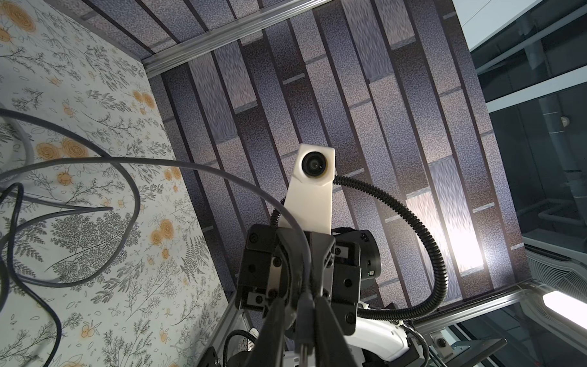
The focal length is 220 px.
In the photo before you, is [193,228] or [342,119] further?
[342,119]

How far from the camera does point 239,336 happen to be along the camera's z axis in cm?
60.4

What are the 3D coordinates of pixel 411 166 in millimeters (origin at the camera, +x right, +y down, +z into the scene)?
(370, -51, 676)

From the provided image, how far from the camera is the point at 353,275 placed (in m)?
0.188

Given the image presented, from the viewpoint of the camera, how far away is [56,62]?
377 mm

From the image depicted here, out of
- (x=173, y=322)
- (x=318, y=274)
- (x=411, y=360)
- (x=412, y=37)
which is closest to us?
(x=318, y=274)

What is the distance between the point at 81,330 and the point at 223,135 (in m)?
0.529

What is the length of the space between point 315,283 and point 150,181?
51.7 centimetres

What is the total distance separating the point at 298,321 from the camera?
9.0cm

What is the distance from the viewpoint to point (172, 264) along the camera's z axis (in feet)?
1.612

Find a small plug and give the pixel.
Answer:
[304,343]

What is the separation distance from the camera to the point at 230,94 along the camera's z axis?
698 mm

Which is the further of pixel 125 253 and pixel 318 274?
pixel 125 253

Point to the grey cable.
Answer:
(185, 165)

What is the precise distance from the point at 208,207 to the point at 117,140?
0.320 meters

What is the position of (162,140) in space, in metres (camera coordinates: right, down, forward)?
(-0.359, -0.110, 0.603)

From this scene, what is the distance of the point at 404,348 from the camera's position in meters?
0.372

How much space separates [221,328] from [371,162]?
615mm

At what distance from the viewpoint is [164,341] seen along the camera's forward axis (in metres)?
0.407
